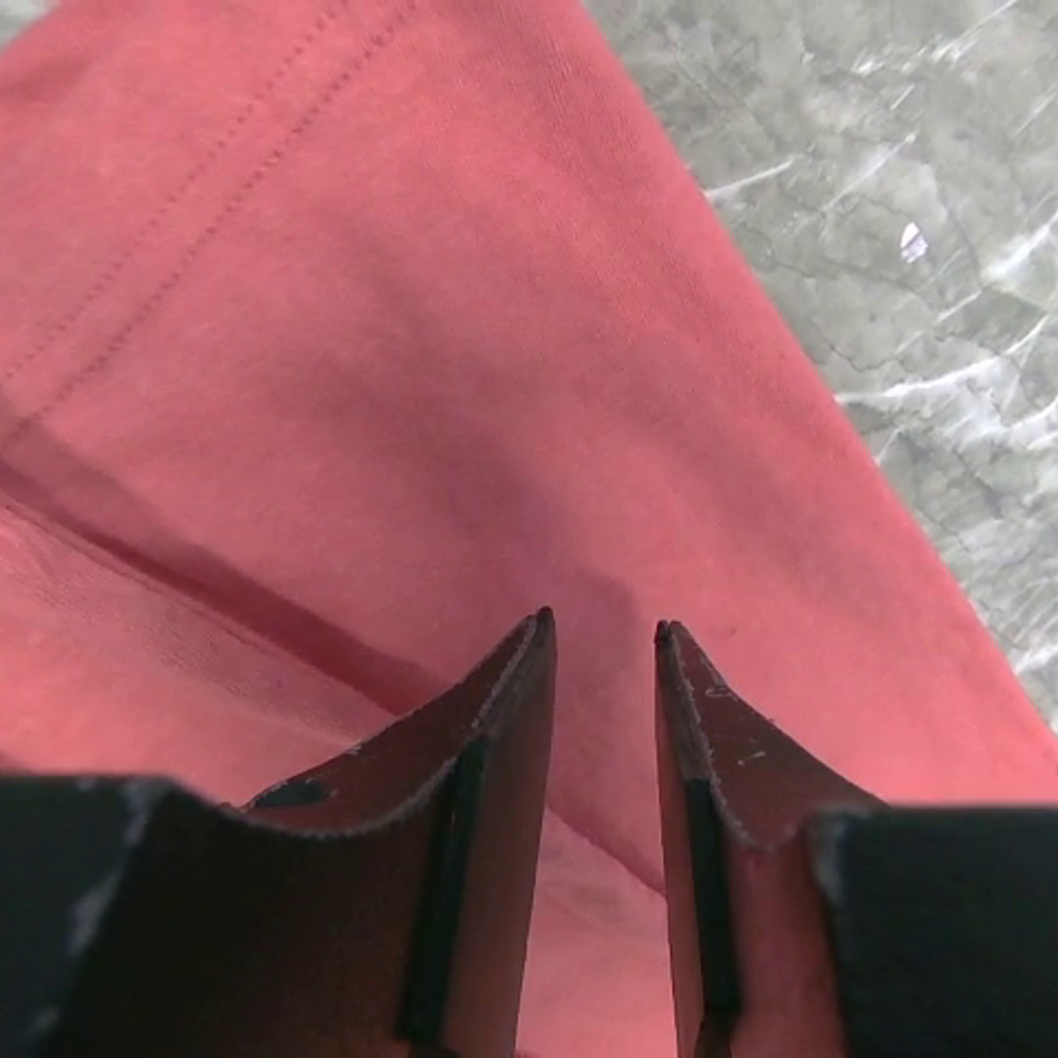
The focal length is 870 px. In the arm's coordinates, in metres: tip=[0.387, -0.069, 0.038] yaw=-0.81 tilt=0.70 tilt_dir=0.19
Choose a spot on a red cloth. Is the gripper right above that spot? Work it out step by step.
Red cloth: at (378, 331)
Going straight down, the gripper lands at: (554, 585)
Gap right in the image: about -0.030 m
Gap up in the image: about 0.051 m
Image right, in the arm's axes = (cos(yaw), sin(yaw)) = (cos(-0.81), sin(-0.81)) = (0.689, -0.724)
Image up, in the arm's axes = (-sin(yaw), cos(yaw)) = (0.724, 0.689)
Move = gap right * image right + gap up * image up = -0.030 * (0.689, -0.724) + 0.051 * (0.724, 0.689) = (0.016, 0.057) m
Goal = tip + move = (0.387, -0.069) + (0.016, 0.057) = (0.403, -0.012) m
Distance to move = sqrt(0.016^2 + 0.057^2) = 0.059 m
Lined up (within 0.02 m)? 0.059 >= 0.02, so no
